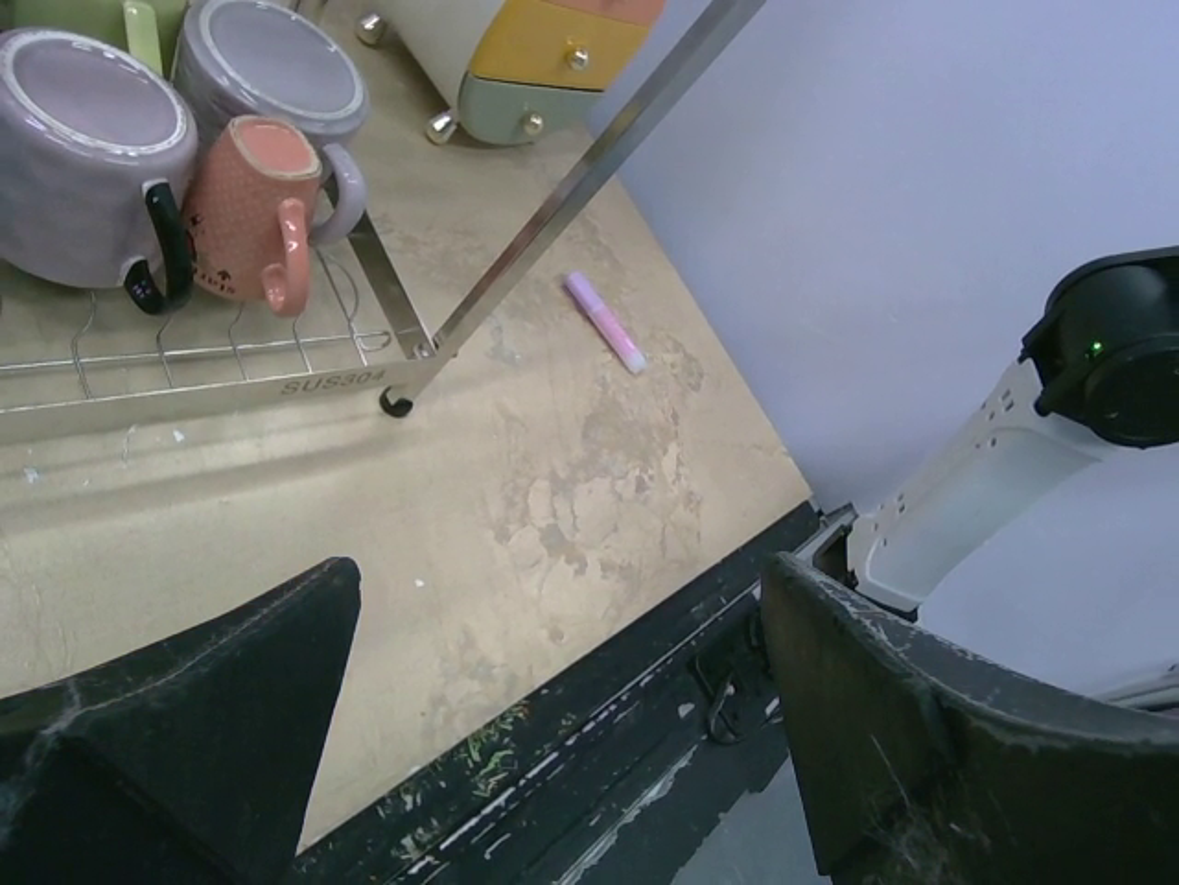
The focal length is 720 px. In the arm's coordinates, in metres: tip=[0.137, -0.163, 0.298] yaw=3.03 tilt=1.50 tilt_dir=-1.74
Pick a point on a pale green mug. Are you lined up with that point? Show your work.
Pale green mug: at (137, 28)
Spot straight below the gripper: (193, 801)
Offset right in the picture ≈ -0.161 m
Offset up in the picture ≈ 0.325 m
Picture right, in the arm's axes = (cos(yaw), sin(yaw)) = (cos(3.03), sin(3.03)) = (-0.994, 0.111)
Picture up, in the arm's axes = (-sin(yaw), cos(yaw)) = (-0.111, -0.994)
Move = offset right × picture right + offset up × picture up = -0.161 × (-0.994, 0.111) + 0.325 × (-0.111, -0.994) = (0.124, -0.341) m
New position = tip + move = (0.137, -0.163) + (0.124, -0.341) = (0.261, -0.504) m
Distance to move = √(0.124² + (-0.341)²) = 0.363 m
Lined up (within 0.02 m)? 0.363 ≥ 0.02, so no
